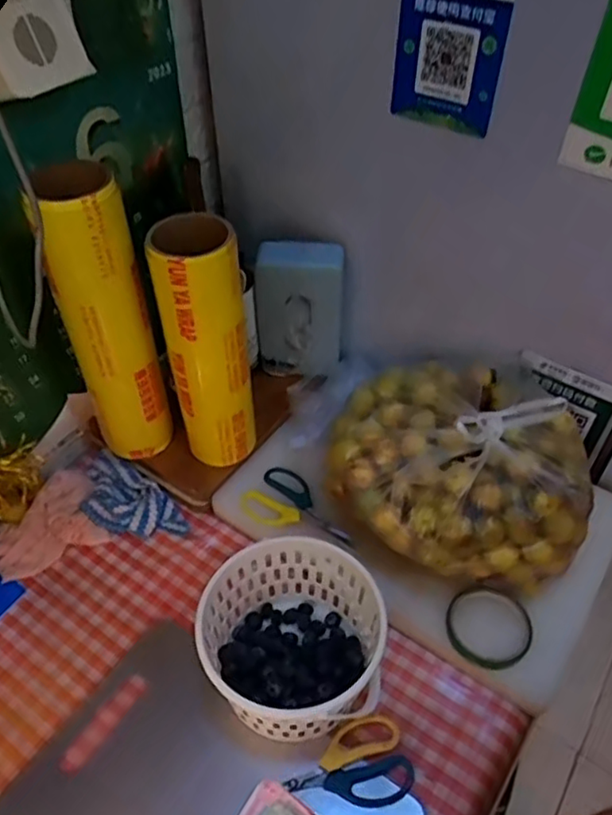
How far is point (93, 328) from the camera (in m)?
0.685
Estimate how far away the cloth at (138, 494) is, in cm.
81.0
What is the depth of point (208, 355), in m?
0.688
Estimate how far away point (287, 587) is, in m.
0.582
